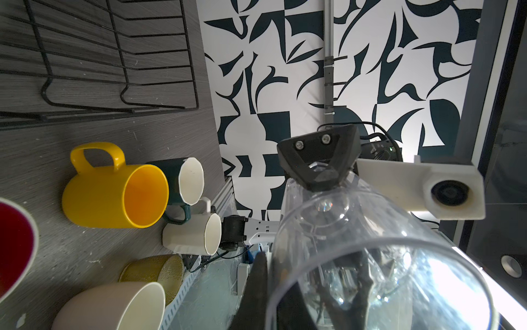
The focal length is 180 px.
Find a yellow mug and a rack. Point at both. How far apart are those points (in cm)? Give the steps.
Yellow mug: pixel (118, 196), depth ≈ 22.0 cm
Rack: pixel (83, 32), depth ≈ 26.9 cm
Gap in the image plane ≈ 23.4 cm
Depth gap = 26.9 - 22.0 = 4.9 cm
Distance = sqrt(gap in the image plane^2 + depth gap^2) = sqrt(23.4^2 + 4.9^2) = 23.9 cm
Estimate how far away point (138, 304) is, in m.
0.269
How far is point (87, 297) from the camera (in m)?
0.235
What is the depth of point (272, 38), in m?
0.681
